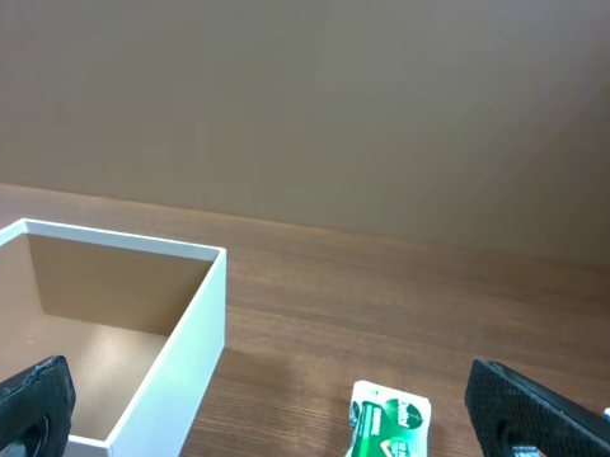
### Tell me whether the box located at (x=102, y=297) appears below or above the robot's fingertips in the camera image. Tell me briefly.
The box located at (x=102, y=297) appears above the robot's fingertips in the camera image.

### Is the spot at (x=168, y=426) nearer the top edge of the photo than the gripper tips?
No.

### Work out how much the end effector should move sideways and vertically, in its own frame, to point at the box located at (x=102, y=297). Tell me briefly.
Shift 16.6cm to the left and 14.5cm down.

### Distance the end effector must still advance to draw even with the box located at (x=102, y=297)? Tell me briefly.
Approximately 24.4cm.

